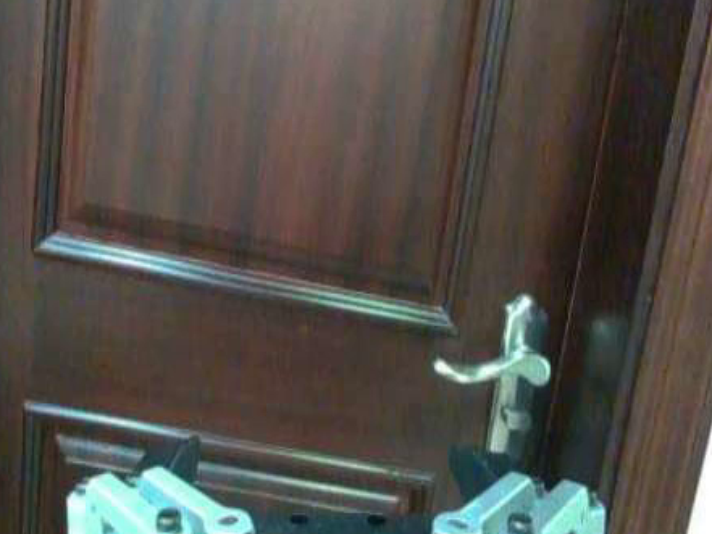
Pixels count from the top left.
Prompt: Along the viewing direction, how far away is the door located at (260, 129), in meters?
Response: 0.539 m

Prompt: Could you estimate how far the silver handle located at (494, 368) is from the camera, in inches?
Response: 21.4 in

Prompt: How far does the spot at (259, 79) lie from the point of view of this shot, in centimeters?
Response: 53.3 cm

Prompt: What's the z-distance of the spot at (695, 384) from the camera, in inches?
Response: 19.2 in

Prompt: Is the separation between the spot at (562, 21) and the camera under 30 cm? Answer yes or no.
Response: no

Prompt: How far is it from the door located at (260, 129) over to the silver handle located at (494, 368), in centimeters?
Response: 29.9 cm

